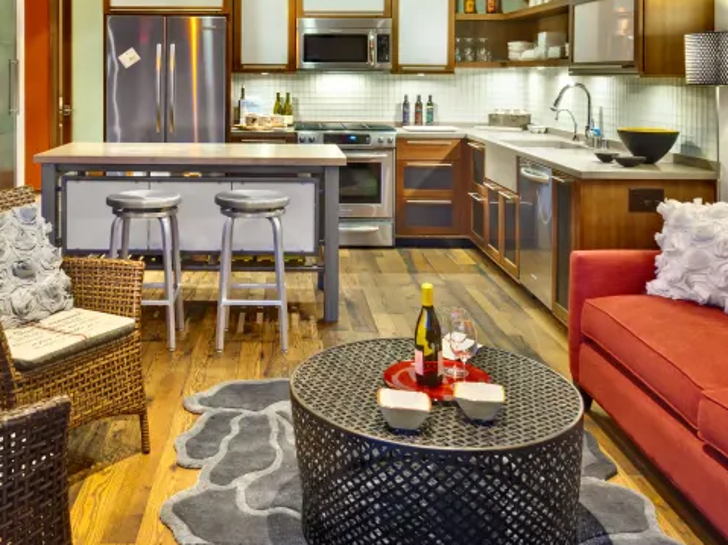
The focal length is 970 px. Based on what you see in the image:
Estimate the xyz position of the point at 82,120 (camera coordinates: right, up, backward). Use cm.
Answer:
(-285, 154, -957)

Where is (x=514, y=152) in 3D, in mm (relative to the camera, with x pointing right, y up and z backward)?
(896, 721, -5770)

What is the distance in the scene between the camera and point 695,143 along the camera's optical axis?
4.75 meters

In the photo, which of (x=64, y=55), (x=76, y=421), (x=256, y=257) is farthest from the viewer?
(x=64, y=55)

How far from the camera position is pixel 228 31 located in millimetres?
7402

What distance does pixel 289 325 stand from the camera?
16.4ft

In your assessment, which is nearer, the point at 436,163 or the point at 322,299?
the point at 322,299

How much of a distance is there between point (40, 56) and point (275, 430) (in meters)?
7.04

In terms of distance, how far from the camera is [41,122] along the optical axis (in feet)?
30.8

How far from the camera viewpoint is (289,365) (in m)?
4.30

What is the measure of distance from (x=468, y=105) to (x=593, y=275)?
4529 millimetres

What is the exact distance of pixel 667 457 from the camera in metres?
2.93

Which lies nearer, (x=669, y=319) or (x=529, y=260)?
(x=669, y=319)

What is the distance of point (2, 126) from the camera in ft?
25.4

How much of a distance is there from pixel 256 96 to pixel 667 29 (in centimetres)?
414

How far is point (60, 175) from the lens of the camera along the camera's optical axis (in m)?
4.88

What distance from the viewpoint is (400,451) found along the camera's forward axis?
7.49 ft

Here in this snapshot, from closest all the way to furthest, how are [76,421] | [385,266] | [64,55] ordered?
[76,421] < [385,266] < [64,55]

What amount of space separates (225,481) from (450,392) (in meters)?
0.85

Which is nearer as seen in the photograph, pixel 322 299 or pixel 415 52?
pixel 322 299

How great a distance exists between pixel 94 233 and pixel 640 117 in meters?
3.09

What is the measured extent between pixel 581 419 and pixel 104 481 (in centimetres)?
150

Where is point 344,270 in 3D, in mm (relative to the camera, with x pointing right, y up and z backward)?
(-137, 16, -6532)
